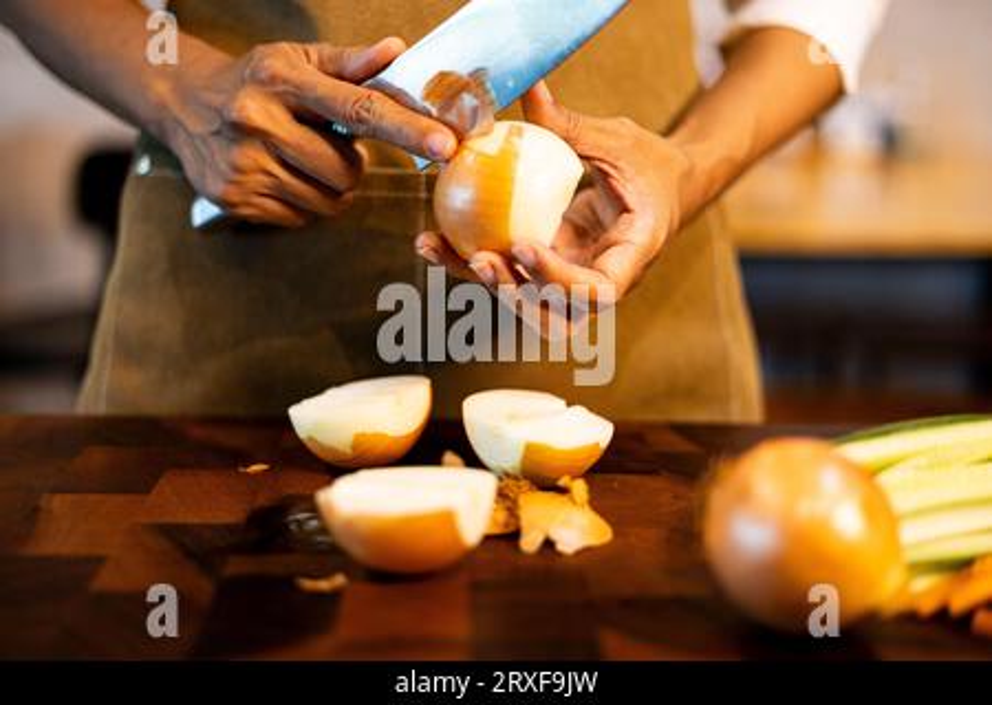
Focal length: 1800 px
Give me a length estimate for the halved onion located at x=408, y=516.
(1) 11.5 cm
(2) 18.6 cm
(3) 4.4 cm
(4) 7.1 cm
(4) 7.1 cm
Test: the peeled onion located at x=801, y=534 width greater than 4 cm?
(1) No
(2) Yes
(2) Yes
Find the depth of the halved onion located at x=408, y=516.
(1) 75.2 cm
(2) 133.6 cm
(1) 75.2 cm
